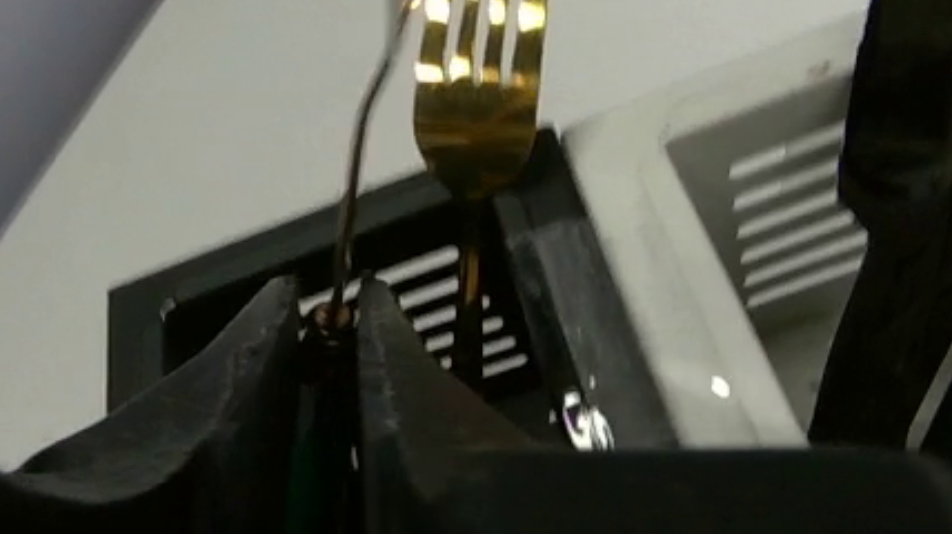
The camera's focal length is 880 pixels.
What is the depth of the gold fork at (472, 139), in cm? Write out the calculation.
Real size ~ 2.1 cm
Edges: (416, 134), (529, 145)
Size in pixels = sqrt((529 - 416)**2 + (145 - 134)**2) = 114 px
Depth = focal length * real size / size in pixels = 880 * 2.1 / 114 = 16.2 cm
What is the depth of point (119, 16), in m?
0.509
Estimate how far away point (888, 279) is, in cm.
16.2
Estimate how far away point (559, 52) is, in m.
0.347
